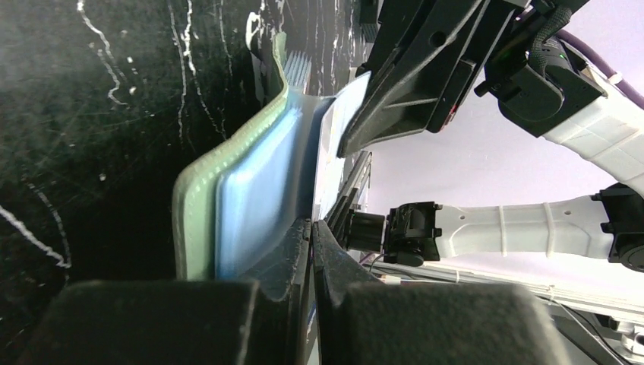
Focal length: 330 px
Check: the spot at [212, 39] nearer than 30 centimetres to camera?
yes

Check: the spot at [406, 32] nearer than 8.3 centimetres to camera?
no

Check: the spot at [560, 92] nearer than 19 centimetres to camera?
no

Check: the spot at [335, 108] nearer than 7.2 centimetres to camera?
no

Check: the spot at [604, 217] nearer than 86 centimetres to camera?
yes

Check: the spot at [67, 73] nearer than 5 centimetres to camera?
no

